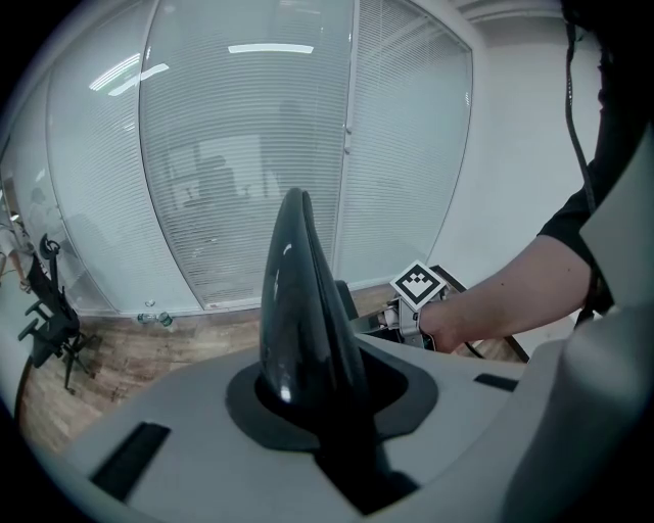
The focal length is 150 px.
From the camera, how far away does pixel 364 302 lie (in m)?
1.347

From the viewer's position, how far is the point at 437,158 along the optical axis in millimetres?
929

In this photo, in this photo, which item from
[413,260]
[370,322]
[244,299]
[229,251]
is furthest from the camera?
[413,260]

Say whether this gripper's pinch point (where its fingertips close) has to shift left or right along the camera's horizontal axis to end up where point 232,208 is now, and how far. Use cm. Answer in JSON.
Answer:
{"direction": "left", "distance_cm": 55.9}

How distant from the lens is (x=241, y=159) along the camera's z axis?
0.653 metres

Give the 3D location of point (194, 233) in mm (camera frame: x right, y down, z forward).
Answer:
(-824, -173, 770)

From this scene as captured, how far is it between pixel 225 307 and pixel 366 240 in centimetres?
130.1

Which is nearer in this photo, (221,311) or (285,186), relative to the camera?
(285,186)

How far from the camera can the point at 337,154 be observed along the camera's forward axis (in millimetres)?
779

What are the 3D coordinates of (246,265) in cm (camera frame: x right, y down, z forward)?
(-57.7, 2.7, 101.7)

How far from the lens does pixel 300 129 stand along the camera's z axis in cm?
65.0

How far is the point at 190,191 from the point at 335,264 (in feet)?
3.548

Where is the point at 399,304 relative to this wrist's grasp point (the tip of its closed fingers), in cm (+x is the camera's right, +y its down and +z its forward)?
(10.5, 1.7, 12.0)

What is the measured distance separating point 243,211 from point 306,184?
0.398m

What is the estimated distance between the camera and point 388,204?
41.80 inches

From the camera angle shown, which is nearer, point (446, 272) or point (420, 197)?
point (420, 197)

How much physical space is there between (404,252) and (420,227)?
11.40 inches

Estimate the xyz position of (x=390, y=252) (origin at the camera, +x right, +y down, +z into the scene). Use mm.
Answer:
(575, -78, 1361)

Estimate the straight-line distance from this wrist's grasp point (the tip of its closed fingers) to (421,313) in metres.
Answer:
0.160

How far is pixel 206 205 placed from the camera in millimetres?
716

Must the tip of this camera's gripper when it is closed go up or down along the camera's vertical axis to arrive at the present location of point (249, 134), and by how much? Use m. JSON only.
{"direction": "up", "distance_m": 0.690}

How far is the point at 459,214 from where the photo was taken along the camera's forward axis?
1.239 metres

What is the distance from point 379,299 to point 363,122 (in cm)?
137.4

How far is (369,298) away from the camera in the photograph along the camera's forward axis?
4.546 feet

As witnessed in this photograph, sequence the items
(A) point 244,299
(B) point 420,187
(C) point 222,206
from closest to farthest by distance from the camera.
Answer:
(C) point 222,206, (B) point 420,187, (A) point 244,299

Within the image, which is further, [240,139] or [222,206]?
[222,206]

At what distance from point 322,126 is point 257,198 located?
53.8cm
